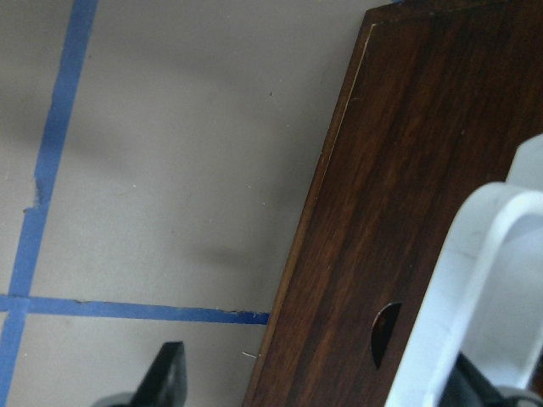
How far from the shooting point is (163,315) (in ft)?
0.828

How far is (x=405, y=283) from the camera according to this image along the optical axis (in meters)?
0.185

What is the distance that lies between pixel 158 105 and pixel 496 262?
0.179 metres

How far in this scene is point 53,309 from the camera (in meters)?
0.221

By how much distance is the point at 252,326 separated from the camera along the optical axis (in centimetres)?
28.7

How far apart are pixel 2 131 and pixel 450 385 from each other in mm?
218

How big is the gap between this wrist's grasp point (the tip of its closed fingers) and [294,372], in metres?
0.102

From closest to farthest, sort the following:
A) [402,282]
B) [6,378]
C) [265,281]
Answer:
[402,282]
[6,378]
[265,281]

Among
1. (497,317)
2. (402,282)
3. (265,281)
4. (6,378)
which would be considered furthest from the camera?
(265,281)

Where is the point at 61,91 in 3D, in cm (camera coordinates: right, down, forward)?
(-10.6, -5.5, 19.4)

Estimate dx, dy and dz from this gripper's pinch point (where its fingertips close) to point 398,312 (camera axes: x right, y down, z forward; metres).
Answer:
(0.047, -0.007, 0.026)

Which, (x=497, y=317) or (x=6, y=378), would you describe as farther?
(x=6, y=378)

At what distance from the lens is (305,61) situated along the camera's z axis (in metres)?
0.249

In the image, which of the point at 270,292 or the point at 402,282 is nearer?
the point at 402,282

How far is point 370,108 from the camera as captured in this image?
9.24 inches

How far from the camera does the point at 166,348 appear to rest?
13.5 cm

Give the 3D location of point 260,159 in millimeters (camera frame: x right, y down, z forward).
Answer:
(-10, -27, 254)

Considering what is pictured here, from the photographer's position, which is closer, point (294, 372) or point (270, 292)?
point (294, 372)

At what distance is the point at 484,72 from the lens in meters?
0.168

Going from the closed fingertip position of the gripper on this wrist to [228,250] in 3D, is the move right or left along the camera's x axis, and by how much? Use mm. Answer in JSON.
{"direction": "left", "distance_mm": 42}

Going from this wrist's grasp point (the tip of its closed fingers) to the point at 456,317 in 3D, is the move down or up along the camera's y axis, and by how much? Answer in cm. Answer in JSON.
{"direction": "up", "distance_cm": 2.6}

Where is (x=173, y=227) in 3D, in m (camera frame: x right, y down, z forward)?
(-0.063, 0.016, 0.239)

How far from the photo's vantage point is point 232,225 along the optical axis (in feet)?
0.845

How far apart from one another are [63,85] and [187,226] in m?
0.102

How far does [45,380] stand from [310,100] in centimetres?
23.6

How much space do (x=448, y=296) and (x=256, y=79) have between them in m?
0.171
